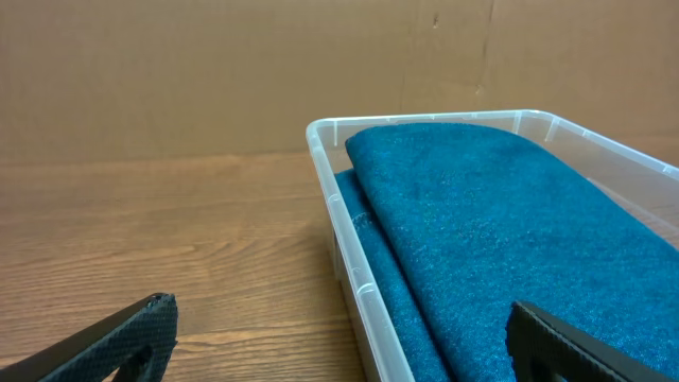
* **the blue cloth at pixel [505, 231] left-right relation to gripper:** Right.
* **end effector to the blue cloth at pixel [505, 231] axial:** 11.1 cm.
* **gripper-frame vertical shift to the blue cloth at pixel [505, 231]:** 4.4 cm down.
